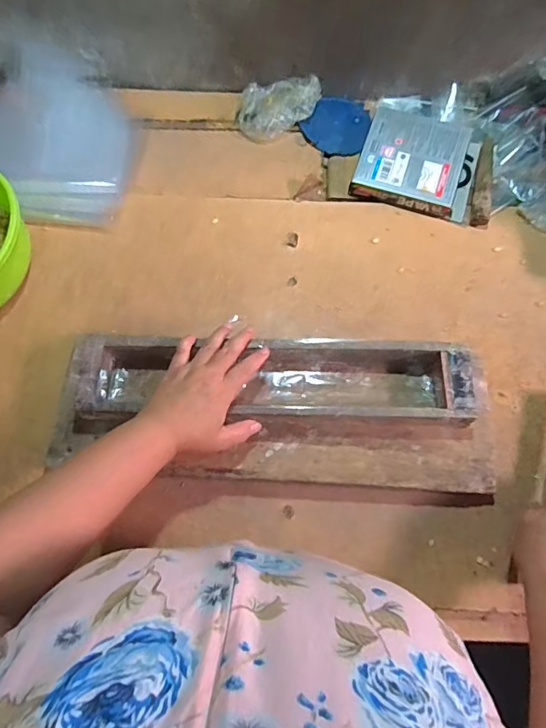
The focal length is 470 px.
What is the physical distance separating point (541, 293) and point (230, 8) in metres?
0.54

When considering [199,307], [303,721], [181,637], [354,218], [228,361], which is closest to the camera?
[303,721]

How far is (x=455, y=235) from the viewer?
63.6 centimetres

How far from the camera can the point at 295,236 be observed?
63.7 centimetres

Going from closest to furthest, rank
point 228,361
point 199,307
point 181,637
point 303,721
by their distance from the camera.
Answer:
point 303,721 → point 181,637 → point 228,361 → point 199,307

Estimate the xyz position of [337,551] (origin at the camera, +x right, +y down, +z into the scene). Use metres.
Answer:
(0.070, 0.203, 0.506)

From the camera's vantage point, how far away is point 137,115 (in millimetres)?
714

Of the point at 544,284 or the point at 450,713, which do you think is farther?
the point at 544,284

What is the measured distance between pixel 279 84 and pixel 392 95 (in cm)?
17.1

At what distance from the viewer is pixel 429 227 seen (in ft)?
2.10

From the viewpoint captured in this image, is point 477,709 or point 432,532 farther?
point 432,532

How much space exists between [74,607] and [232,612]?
0.287 feet

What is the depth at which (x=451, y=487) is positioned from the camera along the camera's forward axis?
503 millimetres

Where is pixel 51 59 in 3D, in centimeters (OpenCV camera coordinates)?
(-32.4, -44.5, 68.3)

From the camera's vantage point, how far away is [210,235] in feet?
2.06

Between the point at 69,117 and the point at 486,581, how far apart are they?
855mm

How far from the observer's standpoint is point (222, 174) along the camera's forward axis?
671 mm

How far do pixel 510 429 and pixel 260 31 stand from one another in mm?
601

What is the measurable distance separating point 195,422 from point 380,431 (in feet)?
0.67

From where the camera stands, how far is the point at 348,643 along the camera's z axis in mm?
249

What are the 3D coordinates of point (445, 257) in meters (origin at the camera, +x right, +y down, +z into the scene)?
(0.229, -0.142, 0.623)

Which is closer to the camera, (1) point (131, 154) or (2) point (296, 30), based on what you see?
(2) point (296, 30)

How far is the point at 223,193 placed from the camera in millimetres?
660
